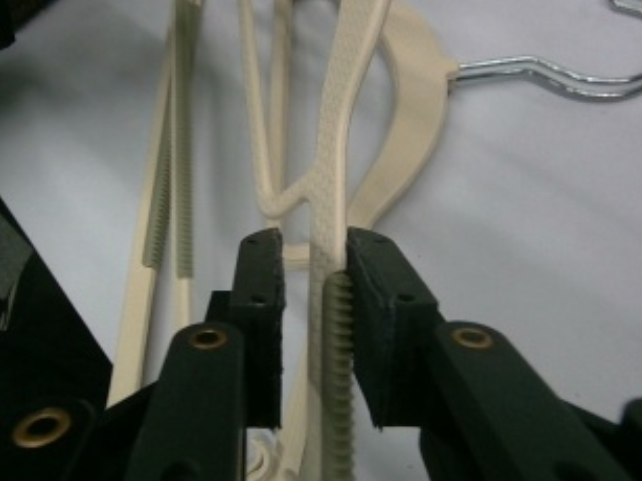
does the toothed non-slip strip @ x=337, y=333 exceed 200 millimetres in distance from the camera
A. No B. Yes
A
So how far away from us is the point at x=538, y=162 in this picture?
A. 171 millimetres B. 1569 millimetres C. 750 millimetres D. 359 millimetres
A
How far is the point at x=245, y=302 away from the toothed non-slip strip @ x=337, y=333, in mm?
25 millimetres
Camera-to-point at x=143, y=350 range?
A. 169 millimetres B. 370 millimetres
A
Say whether the point at x=415, y=337 is located less than 40 millimetres from the camera that shot this.
A. No B. Yes
A
Taking the point at x=525, y=59 as the closer one, how much farther is the point at x=113, y=93?
A. 42 millimetres B. 81 millimetres
A
How far is it from the point at x=415, y=337 over to the point at x=525, y=59?
A. 104 millimetres B. 157 millimetres
B
which is deeper the point at x=245, y=302 or the point at x=120, y=42
A. the point at x=245, y=302 B. the point at x=120, y=42
B
